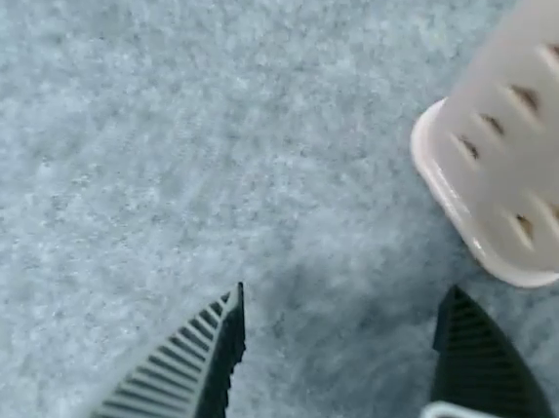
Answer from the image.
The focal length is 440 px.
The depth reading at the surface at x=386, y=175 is 0.143m.
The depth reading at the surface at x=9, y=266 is 0.140m.
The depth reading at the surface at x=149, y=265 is 0.139m.
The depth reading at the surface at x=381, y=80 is 0.149m.
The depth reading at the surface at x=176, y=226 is 0.141m.
